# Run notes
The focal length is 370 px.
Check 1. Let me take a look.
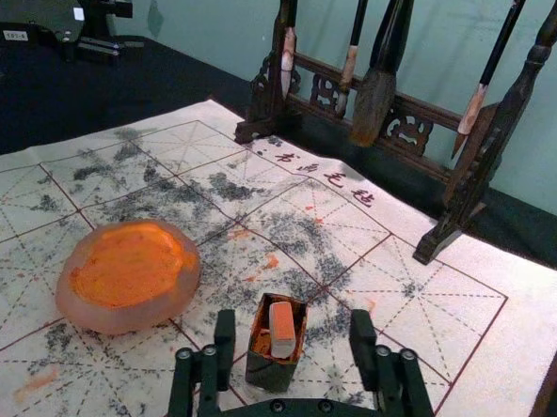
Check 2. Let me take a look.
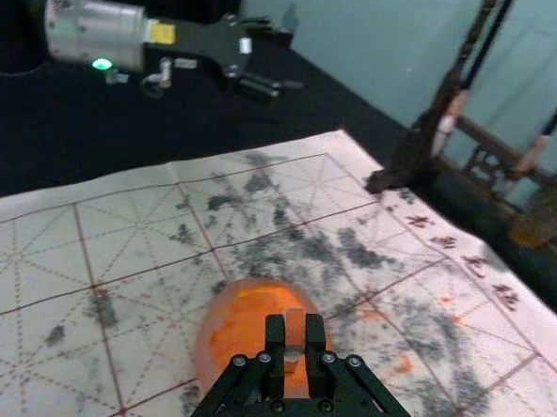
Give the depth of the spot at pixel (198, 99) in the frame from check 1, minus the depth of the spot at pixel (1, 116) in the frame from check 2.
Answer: 0.119 m
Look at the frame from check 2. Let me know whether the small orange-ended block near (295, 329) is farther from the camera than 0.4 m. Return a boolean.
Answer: False
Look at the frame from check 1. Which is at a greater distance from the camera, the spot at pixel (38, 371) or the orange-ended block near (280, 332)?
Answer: The spot at pixel (38, 371)
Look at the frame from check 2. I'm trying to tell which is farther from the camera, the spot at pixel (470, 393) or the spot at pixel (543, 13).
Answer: The spot at pixel (543, 13)
